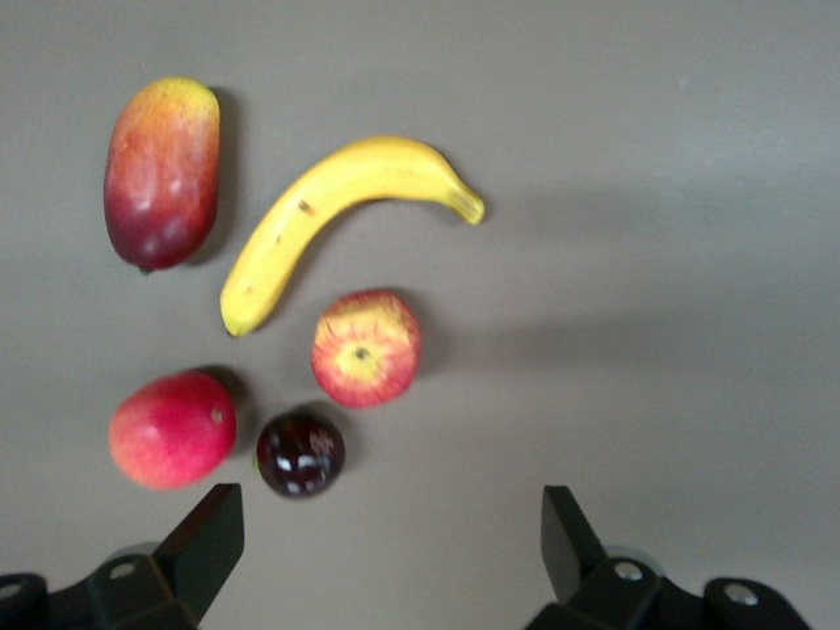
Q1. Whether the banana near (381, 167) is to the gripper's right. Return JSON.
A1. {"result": false}

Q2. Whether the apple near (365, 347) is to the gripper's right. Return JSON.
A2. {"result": false}

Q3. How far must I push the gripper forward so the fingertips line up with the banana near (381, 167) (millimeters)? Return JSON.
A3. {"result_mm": 156}

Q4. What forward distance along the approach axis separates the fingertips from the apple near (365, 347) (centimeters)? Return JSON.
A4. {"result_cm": 14.2}

